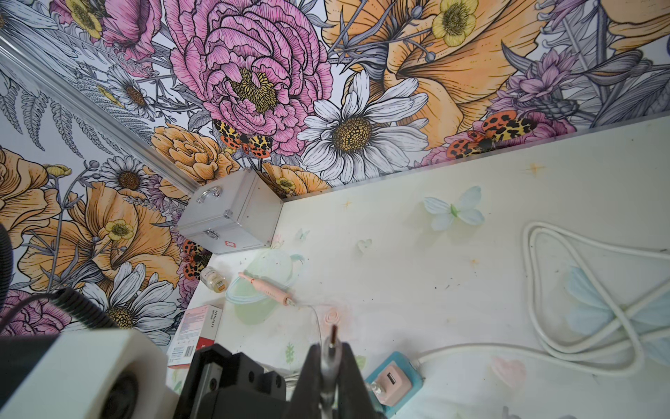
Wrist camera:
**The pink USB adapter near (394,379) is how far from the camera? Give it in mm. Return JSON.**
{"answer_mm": 301}

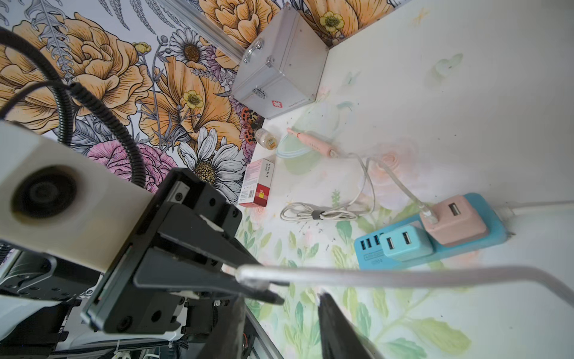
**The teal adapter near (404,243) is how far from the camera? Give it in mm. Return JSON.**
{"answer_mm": 219}

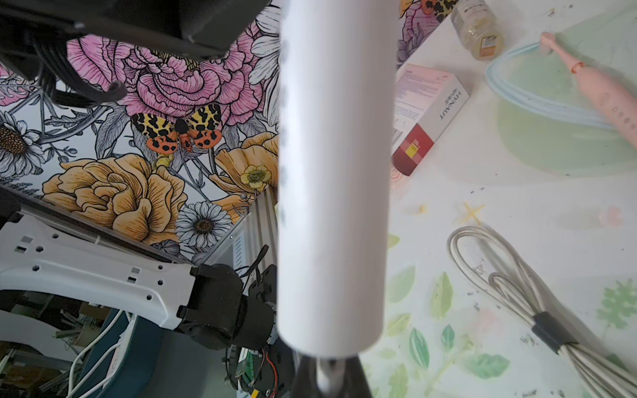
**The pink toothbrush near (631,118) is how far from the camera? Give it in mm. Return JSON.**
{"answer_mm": 262}

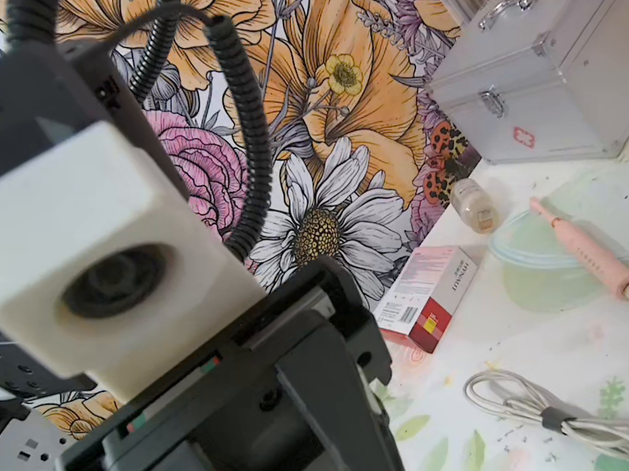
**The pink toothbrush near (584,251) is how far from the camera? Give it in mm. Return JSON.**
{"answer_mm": 435}

